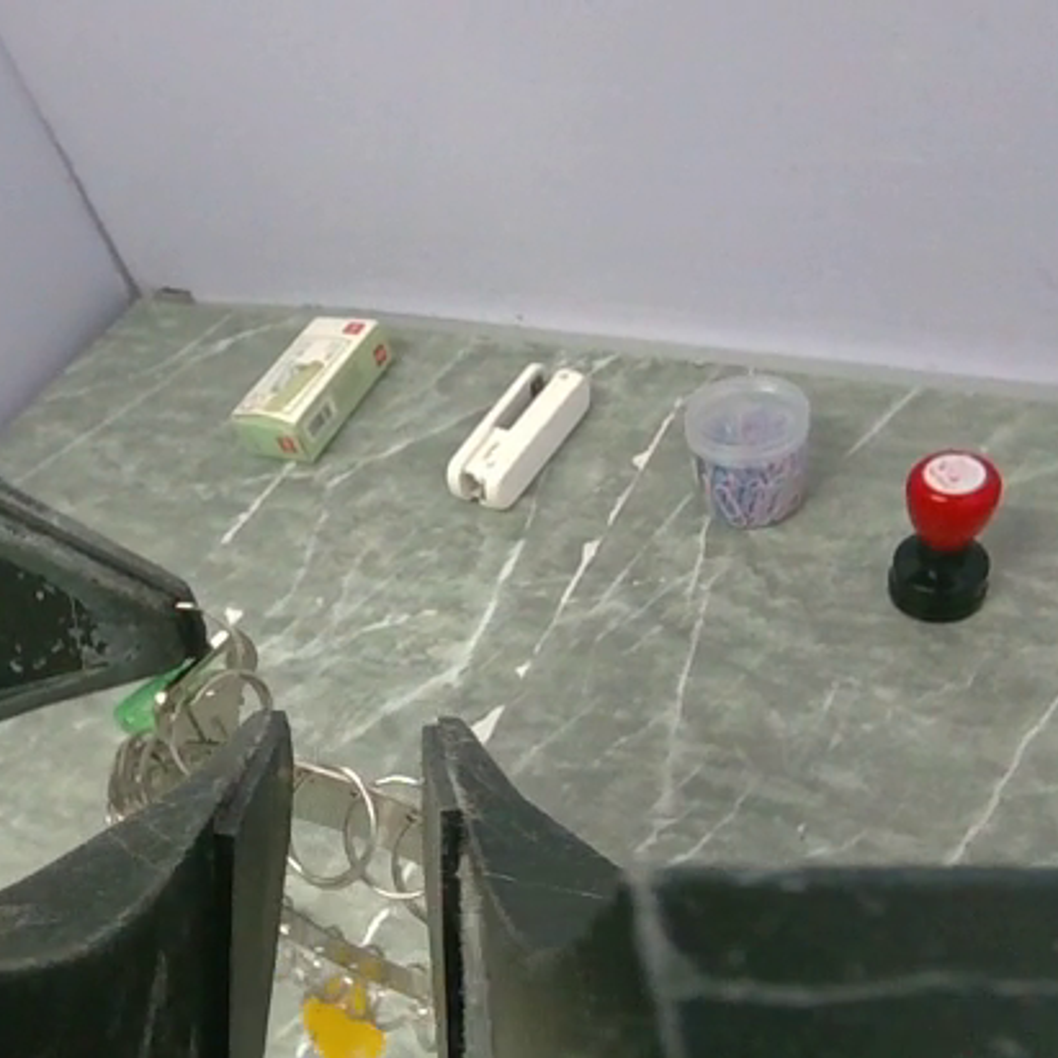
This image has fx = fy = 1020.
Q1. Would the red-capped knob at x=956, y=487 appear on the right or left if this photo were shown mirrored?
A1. Left

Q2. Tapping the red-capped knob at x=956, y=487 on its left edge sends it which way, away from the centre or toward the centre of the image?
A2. Away from the centre

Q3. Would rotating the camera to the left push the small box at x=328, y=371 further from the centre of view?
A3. No

